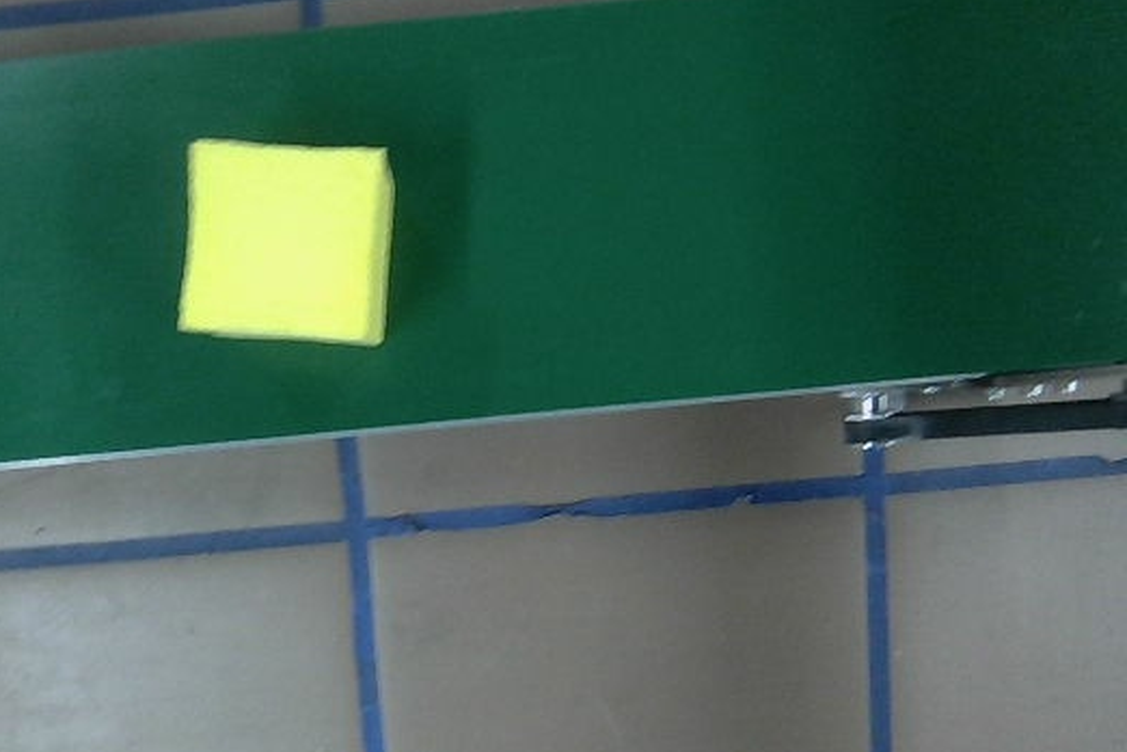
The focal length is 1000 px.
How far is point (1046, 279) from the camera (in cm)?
37.1
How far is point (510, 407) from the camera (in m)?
0.38
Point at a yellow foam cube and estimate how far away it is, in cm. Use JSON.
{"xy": [290, 234], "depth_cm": 36.4}
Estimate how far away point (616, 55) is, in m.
0.36
